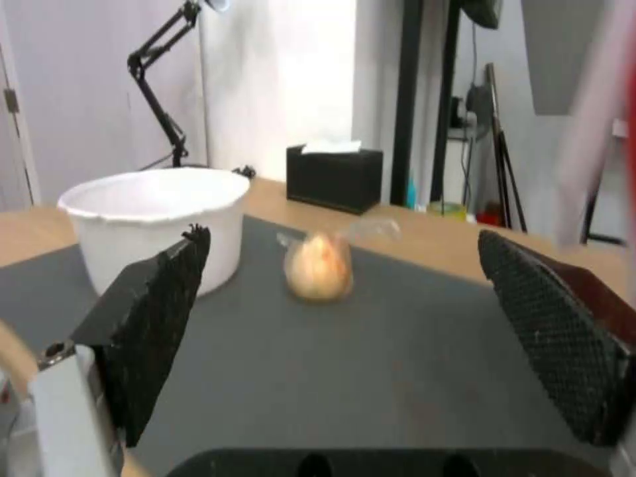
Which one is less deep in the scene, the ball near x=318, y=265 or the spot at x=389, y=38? Looks like the ball near x=318, y=265.
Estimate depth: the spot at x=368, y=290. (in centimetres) The camera is 44.7 cm from the spot at x=368, y=290.
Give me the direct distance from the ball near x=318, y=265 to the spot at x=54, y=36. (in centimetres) Just about 108.1 cm.
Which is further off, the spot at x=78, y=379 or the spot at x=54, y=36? The spot at x=54, y=36 is farther.
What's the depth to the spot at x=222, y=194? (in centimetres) It's about 52.9 cm away.
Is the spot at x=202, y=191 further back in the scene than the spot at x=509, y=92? No
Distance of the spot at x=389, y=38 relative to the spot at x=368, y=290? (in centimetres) Looks like 70.7 cm.
